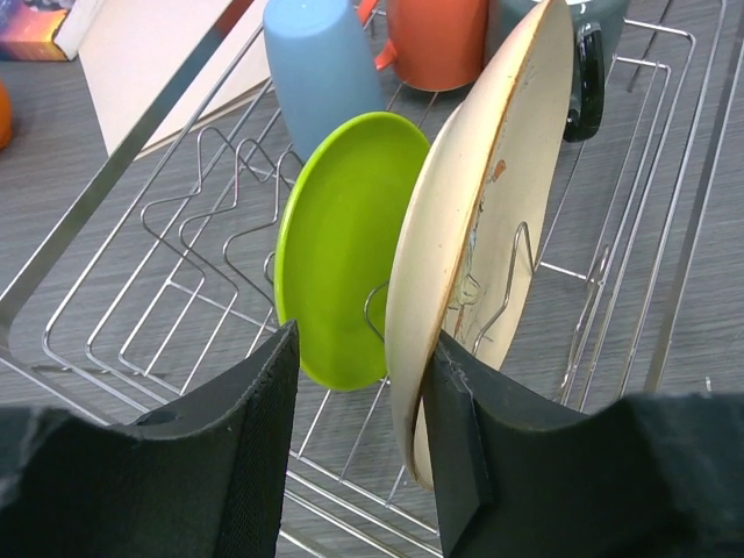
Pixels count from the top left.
- Which way to the light blue mug at column 319, row 52 from the tool tip, left or right?
= left
- Determine whether the beige plate at column 440, row 247 is within 4 in of the end-effector fingertips. Yes or no?
= yes
- How much approach distance remains between the fingertips and the light blue mug at column 319, row 52? (Unit: inches)
= 7.2
- Are you pointing at the green plate at column 342, row 221 closely enough that the miss is under 2 in? Yes or no?
= yes
